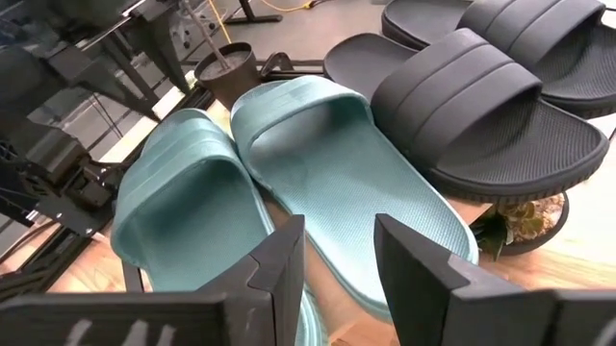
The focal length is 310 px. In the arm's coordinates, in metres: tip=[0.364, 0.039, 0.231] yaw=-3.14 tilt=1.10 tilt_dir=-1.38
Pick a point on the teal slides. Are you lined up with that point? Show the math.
Teal slides: pixel (327, 163)
Going straight down, the gripper lands at: (381, 296)
Offset right in the picture ≈ -0.027 m
Offset up in the picture ≈ 0.100 m
Picture right, in the arm's axes = (cos(yaw), sin(yaw)) = (cos(-3.14), sin(-3.14)) = (-1.000, -0.002)
Picture up, in the arm's axes = (-sin(yaw), cos(yaw)) = (0.002, -1.000)
Move = offset right × picture right + offset up × picture up = -0.027 × (-1.000, -0.002) + 0.100 × (0.002, -1.000) = (0.027, -0.100) m
New position = tip + move = (0.364, 0.039) + (0.027, -0.100) = (0.391, -0.061) m
Distance to move = √(0.027² + (-0.100)²) = 0.104 m
Lined up (within 0.02 m)? 0.104 ≥ 0.02, so no
